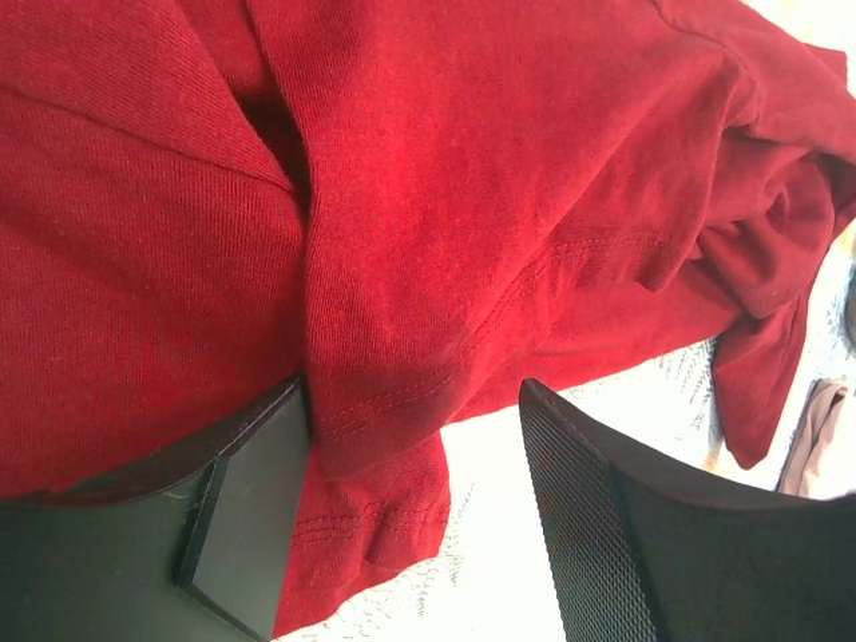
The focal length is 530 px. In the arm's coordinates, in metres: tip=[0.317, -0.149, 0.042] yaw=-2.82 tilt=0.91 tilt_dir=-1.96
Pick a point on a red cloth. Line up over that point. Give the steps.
Red cloth: pixel (423, 206)
Where the gripper would land: (412, 389)
Gap right in the image ≈ 0.003 m
Gap up in the image ≈ 0.051 m
Image right, in the arm's axes = (cos(yaw), sin(yaw)) = (cos(-2.82), sin(-2.82)) = (-0.949, -0.316)
Image up, in the arm's axes = (-sin(yaw), cos(yaw)) = (0.316, -0.949)
Move = gap right · image right + gap up · image up = 0.003 · (-0.949, -0.316) + 0.051 · (0.316, -0.949) = (0.013, -0.049) m
Goal = tip + move = (0.317, -0.149) + (0.013, -0.049) = (0.330, -0.198) m
Distance to move = √(0.013² + (-0.049)²) = 0.051 m
Lined up to begin with (within 0.02 m)? 0.051 ≥ 0.02, so no
